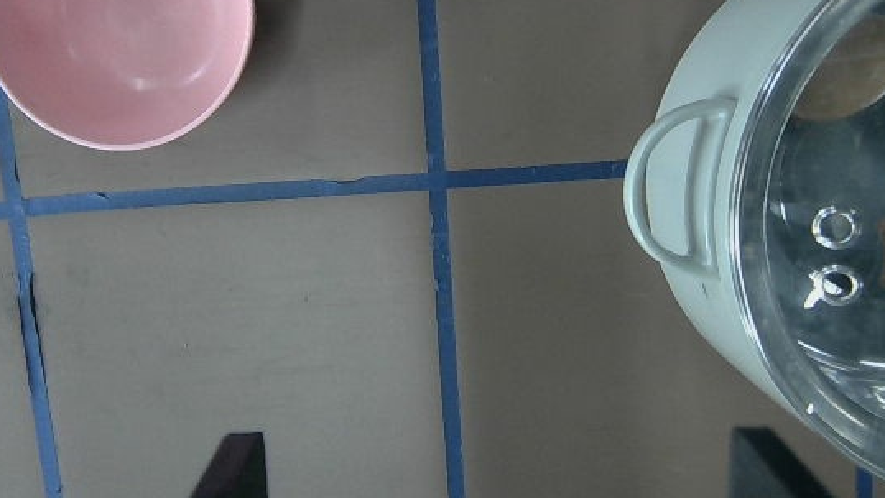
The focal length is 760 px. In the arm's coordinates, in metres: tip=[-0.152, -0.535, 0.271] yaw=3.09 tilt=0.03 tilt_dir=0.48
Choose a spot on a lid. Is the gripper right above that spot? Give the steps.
Lid: pixel (844, 201)
Spot straight below the gripper: (467, 220)
Gap right in the picture ≈ 0.189 m
Gap up in the picture ≈ 0.017 m
Picture right, in the arm's axes = (cos(yaw), sin(yaw)) = (cos(3.09), sin(3.09)) = (-0.999, 0.052)
Picture up, in the arm's axes = (-sin(yaw), cos(yaw)) = (-0.052, -0.999)
Move = gap right × picture right + gap up × picture up = 0.189 × (-0.999, 0.052) + 0.017 × (-0.052, -0.999) = (-0.190, -0.007) m
New position = tip + move = (-0.152, -0.535) + (-0.190, -0.007) = (-0.342, -0.542) m
Length of the move = √((-0.190)² + (-0.007)²) = 0.190 m
Lined up (within 0.02 m)? 0.190 ≥ 0.02, so no
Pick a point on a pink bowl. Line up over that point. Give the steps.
Pink bowl: pixel (112, 4)
Spot straight below the gripper: (467, 220)
Gap right in the picture ≈ -0.190 m
Gap up in the picture ≈ 0.120 m
Picture right, in the arm's axes = (cos(yaw), sin(yaw)) = (cos(3.09), sin(3.09)) = (-0.999, 0.052)
Picture up, in the arm's axes = (-sin(yaw), cos(yaw)) = (-0.052, -0.999)
Move = gap right × picture right + gap up × picture up = -0.190 × (-0.999, 0.052) + 0.120 × (-0.052, -0.999) = (0.184, -0.130) m
New position = tip + move = (-0.152, -0.535) + (0.184, -0.130) = (0.032, -0.665) m
Length of the move = √(0.184² + (-0.130)²) = 0.225 m
Lined up before the move (within 0.02 m)? 0.225 ≥ 0.02, so no
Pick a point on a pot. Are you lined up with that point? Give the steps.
Pot: pixel (788, 188)
Spot straight below the gripper: (467, 220)
Gap right in the picture ≈ 0.162 m
Gap up in the picture ≈ 0.022 m
Picture right, in the arm's axes = (cos(yaw), sin(yaw)) = (cos(3.09), sin(3.09)) = (-0.999, 0.052)
Picture up, in the arm's axes = (-sin(yaw), cos(yaw)) = (-0.052, -0.999)
Move = gap right × picture right + gap up × picture up = 0.162 × (-0.999, 0.052) + 0.022 × (-0.052, -0.999) = (-0.163, -0.014) m
New position = tip + move = (-0.152, -0.535) + (-0.163, -0.014) = (-0.315, -0.549) m
Length of the move = √((-0.163)² + (-0.014)²) = 0.164 m
Lined up (within 0.02 m)? 0.164 ≥ 0.02, so no
